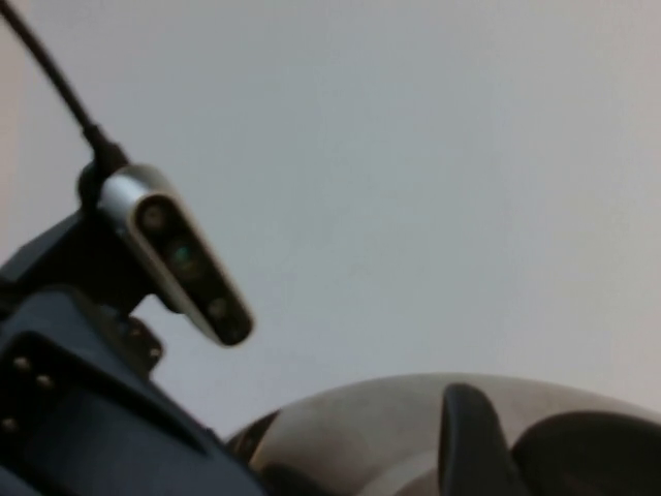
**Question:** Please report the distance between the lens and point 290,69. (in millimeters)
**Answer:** about 561 millimetres

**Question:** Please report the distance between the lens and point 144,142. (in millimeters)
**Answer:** about 598 millimetres

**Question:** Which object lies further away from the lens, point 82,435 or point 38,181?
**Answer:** point 38,181

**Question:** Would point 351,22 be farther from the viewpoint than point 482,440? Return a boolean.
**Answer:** true

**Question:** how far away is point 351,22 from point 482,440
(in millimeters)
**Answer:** about 509 millimetres

